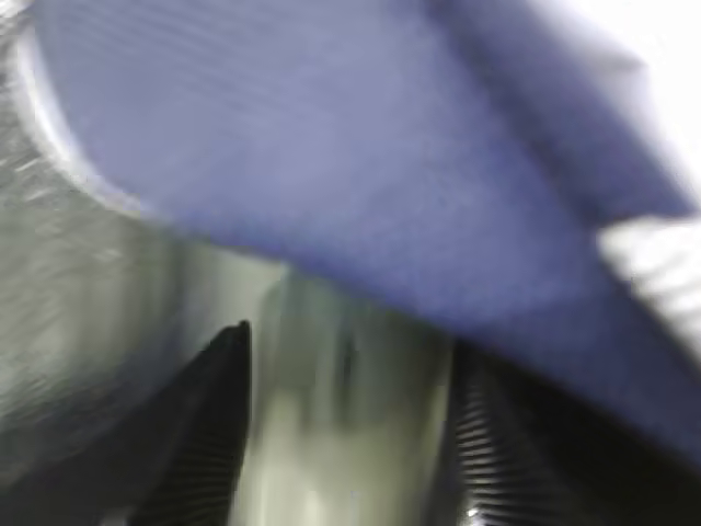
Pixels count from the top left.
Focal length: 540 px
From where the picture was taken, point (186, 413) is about 8.1 centimeters away.
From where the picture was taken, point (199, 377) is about 9.1 centimeters away.
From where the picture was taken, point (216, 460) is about 9.4 centimeters away.
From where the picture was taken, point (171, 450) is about 7.2 centimeters away.
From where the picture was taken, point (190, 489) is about 7.9 centimeters away.
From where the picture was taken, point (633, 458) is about 6.9 centimeters away.
